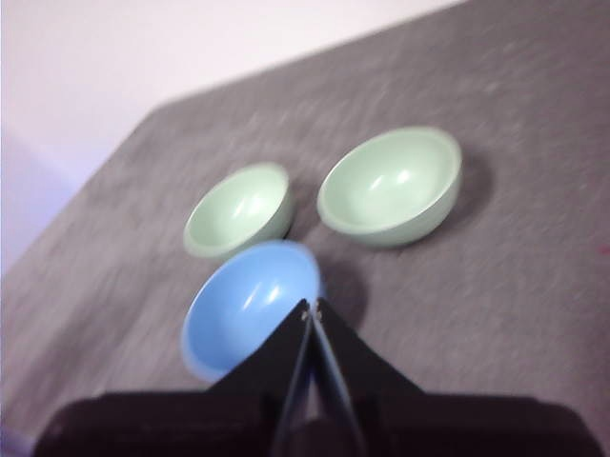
Prompt: If I drew a straight line from the blue bowl at 250,307 to the spot at pixel 195,195, how long would it be? No need to be exact. Tell me briefly.
Response: Around 0.30 m.

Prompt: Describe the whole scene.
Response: A dark gripper points toward a blue bowl on a greyish-brown surface. Two pale green bowls sit just beyond it, and all three bowls look empty. The view is tilted and a little blurry, with a pale area beyond the surface at the upper left.

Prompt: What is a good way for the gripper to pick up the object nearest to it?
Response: Gently pinch its rim.

Prompt: Depth reading at the spot at pixel 439,216? No need to be exact. Tell me briefly.
Response: The spot at pixel 439,216 sits about 0.37 m away.

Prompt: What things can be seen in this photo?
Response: One blue bowl, two pale green bowls and a dark gripper are in view over a greyish-brown surface.

Prompt: Is the blue bowl at 250,307 at less than 1 m from the camera?
Response: yes

Prompt: which one is more distant the spot at pixel 3,195 or the spot at pixel 195,195
Tell me briefly.
Response: Farther: the spot at pixel 3,195

